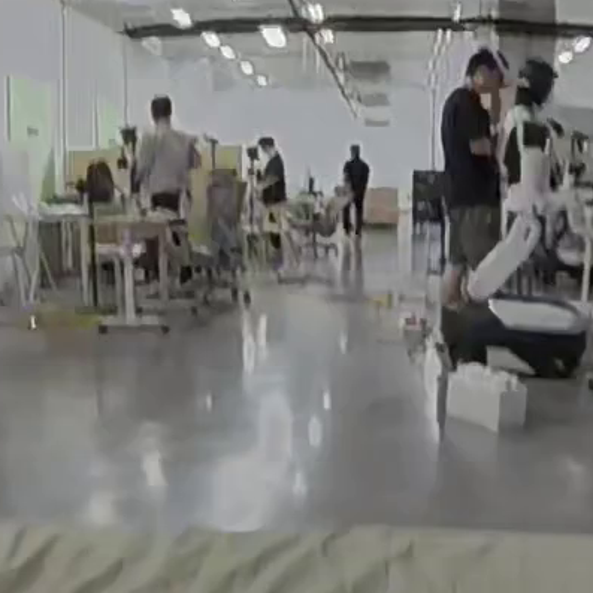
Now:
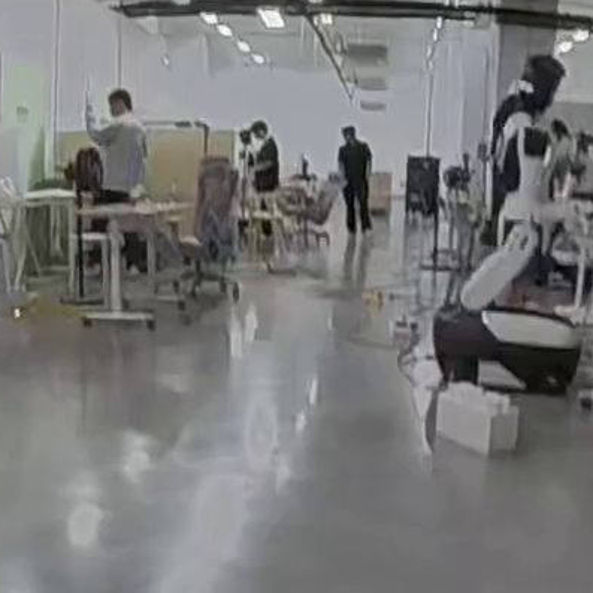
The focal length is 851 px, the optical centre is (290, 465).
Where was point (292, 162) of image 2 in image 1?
[298, 178]
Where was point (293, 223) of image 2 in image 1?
[301, 236]
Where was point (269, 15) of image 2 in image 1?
[271, 34]
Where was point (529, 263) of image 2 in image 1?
[533, 256]
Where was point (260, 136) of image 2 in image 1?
[267, 152]
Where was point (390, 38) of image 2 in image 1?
[391, 53]
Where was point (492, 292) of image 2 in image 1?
[497, 280]
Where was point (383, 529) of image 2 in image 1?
[397, 500]
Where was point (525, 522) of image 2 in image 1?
[535, 490]
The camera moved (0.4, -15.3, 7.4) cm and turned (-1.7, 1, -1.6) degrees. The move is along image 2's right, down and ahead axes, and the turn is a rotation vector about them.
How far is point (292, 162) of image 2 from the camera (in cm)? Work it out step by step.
In image 1: (298, 178)
Lens distortion: too large to triangulate
Depth ≈ 687.3 cm
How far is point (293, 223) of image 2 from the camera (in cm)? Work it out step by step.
In image 1: (301, 236)
Lens distortion: too large to triangulate
Depth ≈ 677.0 cm
